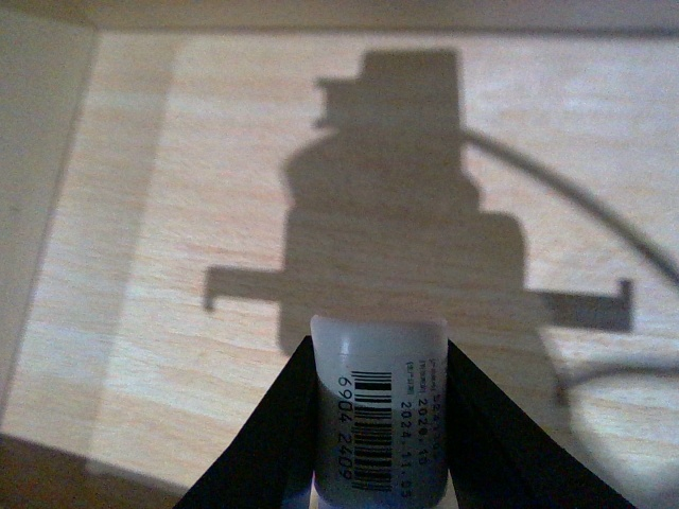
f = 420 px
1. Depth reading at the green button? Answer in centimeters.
Not visible.
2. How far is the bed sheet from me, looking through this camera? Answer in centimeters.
Not in frame.
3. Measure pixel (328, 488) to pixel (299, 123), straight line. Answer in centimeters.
17.0
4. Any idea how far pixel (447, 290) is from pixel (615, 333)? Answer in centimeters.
6.7
